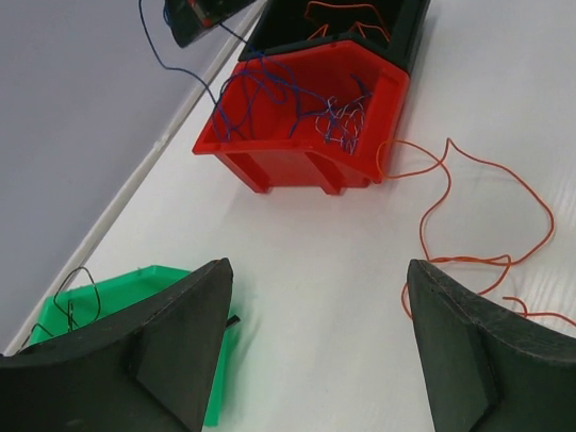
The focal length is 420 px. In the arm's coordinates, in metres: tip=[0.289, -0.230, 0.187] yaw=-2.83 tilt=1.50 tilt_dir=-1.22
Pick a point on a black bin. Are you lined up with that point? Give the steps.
Black bin: at (302, 17)
Going straight down, the gripper lands at: (445, 377)
Gap right in the picture ≈ -0.091 m
Gap up in the picture ≈ 0.411 m
Picture right, in the arm's axes = (cos(yaw), sin(yaw)) = (cos(-2.83), sin(-2.83)) = (-0.952, -0.307)
Picture up, in the arm's axes = (-sin(yaw), cos(yaw)) = (0.307, -0.952)
Move = gap right × picture right + gap up × picture up = -0.091 × (-0.952, -0.307) + 0.411 × (0.307, -0.952) = (0.213, -0.363) m
Target = tip + move = (0.289, -0.230) + (0.213, -0.363) = (0.502, -0.593) m
Length of the move = √(0.213² + (-0.363)²) = 0.421 m
Lined up (within 0.02 m)? 0.421 ≥ 0.02, so no
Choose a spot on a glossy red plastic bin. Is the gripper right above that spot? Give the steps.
Glossy red plastic bin: at (269, 159)
Going straight down, the gripper lands at: (445, 377)
Gap right in the picture ≈ -0.118 m
Gap up in the picture ≈ 0.197 m
Picture right, in the arm's axes = (cos(yaw), sin(yaw)) = (cos(-2.83), sin(-2.83)) = (-0.952, -0.307)
Picture up, in the arm's axes = (-sin(yaw), cos(yaw)) = (0.307, -0.952)
Move = gap right × picture right + gap up × picture up = -0.118 × (-0.952, -0.307) + 0.197 × (0.307, -0.952) = (0.173, -0.151) m
Target = tip + move = (0.289, -0.230) + (0.173, -0.151) = (0.462, -0.381) m
Length of the move = √(0.173² + (-0.151)²) = 0.230 m
Lined up (within 0.02 m)? 0.230 ≥ 0.02, so no
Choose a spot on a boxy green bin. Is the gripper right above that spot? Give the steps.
Boxy green bin: at (120, 292)
Going straight down, the gripper lands at: (445, 377)
Gap right in the picture ≈ -0.254 m
Gap up in the picture ≈ 0.084 m
Picture right, in the arm's axes = (cos(yaw), sin(yaw)) = (cos(-2.83), sin(-2.83)) = (-0.952, -0.307)
Picture up, in the arm's axes = (-sin(yaw), cos(yaw)) = (0.307, -0.952)
Move = gap right × picture right + gap up × picture up = -0.254 × (-0.952, -0.307) + 0.084 × (0.307, -0.952) = (0.268, -0.002) m
Target = tip + move = (0.289, -0.230) + (0.268, -0.002) = (0.557, -0.232) m
Length of the move = √(0.268² + (-0.002)²) = 0.268 m
Lined up (within 0.02 m)? 0.268 ≥ 0.02, so no
